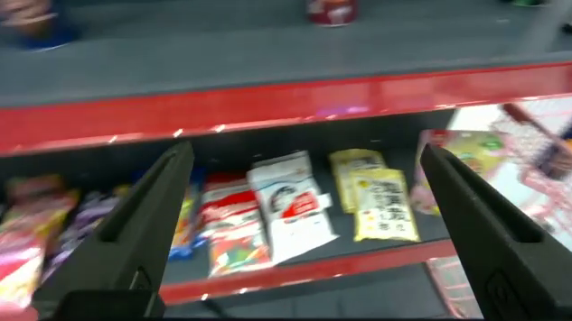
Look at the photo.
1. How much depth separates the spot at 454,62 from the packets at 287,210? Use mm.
328 millimeters
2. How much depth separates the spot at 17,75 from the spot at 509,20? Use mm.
76 millimeters
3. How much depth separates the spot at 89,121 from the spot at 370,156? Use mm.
508 millimeters
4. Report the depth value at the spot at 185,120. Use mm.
290 millimeters
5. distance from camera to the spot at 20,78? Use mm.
313 millimeters
